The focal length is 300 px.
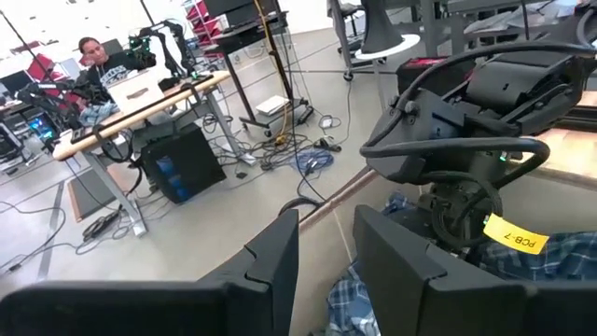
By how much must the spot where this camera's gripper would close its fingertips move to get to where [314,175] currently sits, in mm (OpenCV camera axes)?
(88, 15, 2051)

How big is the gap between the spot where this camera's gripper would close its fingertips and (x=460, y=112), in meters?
0.209

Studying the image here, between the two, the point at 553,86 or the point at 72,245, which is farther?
the point at 72,245

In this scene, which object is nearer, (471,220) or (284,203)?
(471,220)

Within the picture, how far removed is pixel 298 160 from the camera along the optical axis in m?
2.432

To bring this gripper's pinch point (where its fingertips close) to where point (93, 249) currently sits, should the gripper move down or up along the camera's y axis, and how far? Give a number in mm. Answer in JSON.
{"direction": "down", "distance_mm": 582}

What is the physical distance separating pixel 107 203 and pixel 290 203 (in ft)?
6.729

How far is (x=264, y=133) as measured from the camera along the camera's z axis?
309.2 centimetres

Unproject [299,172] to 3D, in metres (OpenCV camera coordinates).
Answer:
(-0.009, 0.008, 2.304)

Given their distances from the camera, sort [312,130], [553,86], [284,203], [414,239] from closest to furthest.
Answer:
1. [414,239]
2. [553,86]
3. [284,203]
4. [312,130]

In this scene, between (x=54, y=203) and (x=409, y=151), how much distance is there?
166.82 inches

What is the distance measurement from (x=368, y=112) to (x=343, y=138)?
0.477 m

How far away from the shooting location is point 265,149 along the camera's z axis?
2791mm

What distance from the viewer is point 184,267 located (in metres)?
1.810

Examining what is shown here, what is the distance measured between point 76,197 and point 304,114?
2665 millimetres

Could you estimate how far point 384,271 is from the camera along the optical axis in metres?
0.080

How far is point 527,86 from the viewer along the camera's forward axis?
24.9 centimetres

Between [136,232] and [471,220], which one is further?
[136,232]

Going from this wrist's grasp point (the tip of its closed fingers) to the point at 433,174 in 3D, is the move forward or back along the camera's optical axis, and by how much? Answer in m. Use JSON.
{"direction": "forward", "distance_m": 0.137}

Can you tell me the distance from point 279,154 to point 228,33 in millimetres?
1117

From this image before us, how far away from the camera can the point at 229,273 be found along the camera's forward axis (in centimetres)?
6.1

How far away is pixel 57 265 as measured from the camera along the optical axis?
226.6 centimetres

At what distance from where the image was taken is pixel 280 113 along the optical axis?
306.9 centimetres

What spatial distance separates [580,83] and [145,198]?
3.045 metres

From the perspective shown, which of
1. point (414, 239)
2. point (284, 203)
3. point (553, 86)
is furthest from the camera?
point (284, 203)

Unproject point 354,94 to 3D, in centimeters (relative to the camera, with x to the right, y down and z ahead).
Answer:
(56.8, -81.9, 324.0)

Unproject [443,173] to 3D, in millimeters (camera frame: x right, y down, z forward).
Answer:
(117, 2, 248)
